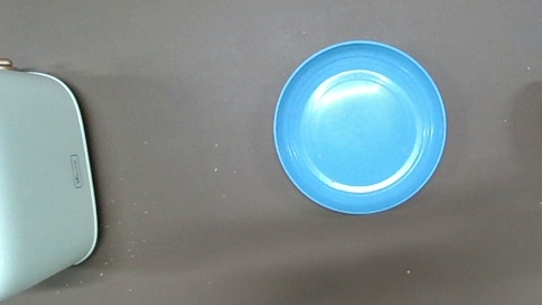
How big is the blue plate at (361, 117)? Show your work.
True size ≈ 19.9 cm
Edges: (273, 127), (446, 127)
Size in the image = 446 - 273 = 173 px
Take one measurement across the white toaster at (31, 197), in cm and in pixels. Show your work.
True size ≈ 22.2 cm
Edges: (31, 72), (31, 285)
Size in the image = 285 - 72 = 213 px
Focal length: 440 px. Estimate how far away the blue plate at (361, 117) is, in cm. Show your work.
Distance from the camera = focal length · true size / size in the image = 440 · 19.9 / 173 = 50.6 cm
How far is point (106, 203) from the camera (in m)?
0.533
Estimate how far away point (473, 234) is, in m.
0.541
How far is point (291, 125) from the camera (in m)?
0.508
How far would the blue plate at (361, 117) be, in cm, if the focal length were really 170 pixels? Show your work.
Distance from the camera = focal length · true size / size in the image = 170 · 19.9 / 173 = 19.6 cm
